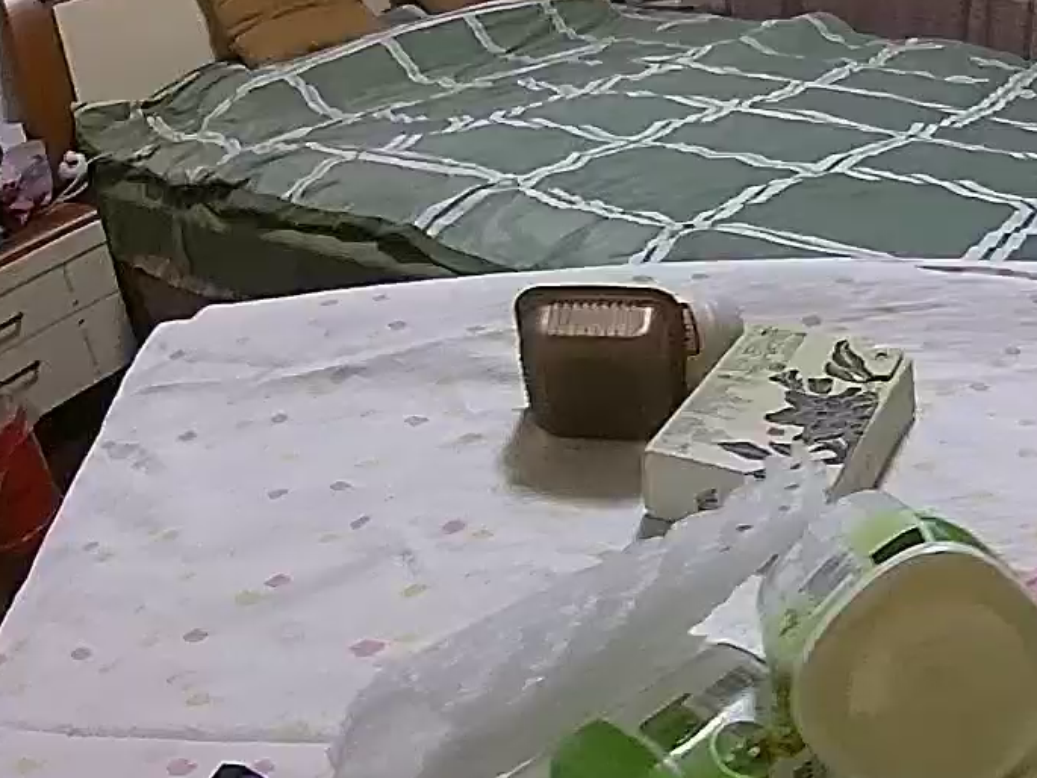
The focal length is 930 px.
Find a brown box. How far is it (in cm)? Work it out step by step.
Location: (595, 356)
Endpoints: (520, 364), (694, 364)
Apparent span = 694 − 520 = 174 px
Physical span ≈ 7.2 cm
Distance from the camera = focal length × physical span / apparent span = 930 × 7.2 / 174 = 38.5 cm
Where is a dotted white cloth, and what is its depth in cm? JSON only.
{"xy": [235, 556], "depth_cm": 34.9}
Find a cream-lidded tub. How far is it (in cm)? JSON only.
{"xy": [922, 677], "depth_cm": 16.5}
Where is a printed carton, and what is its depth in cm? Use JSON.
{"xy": [778, 417], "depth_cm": 35.8}
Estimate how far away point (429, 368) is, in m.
0.446
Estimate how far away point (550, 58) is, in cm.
208.4
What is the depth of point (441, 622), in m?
0.317
